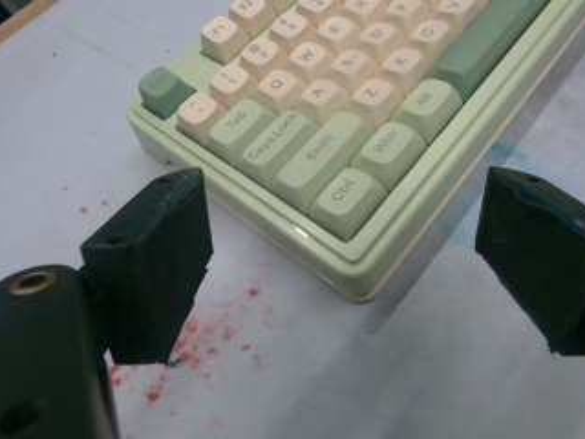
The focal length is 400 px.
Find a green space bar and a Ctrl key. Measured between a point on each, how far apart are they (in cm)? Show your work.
Green space bar: at (465, 66), depth ≈ 14.5 cm
Ctrl key: at (353, 194), depth ≈ 12.9 cm
Offset in the image plane ≈ 6.4 cm
Depth offset = 14.5 - 12.9 = 1.6 cm
Distance = √(offset in the image plane² + depth offset²) = √(6.4² + 1.6²) = 6.6 cm
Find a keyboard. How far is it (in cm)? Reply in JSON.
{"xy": [335, 105], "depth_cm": 15.3}
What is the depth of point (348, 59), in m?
0.160
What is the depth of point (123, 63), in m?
0.261
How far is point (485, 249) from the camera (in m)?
0.106
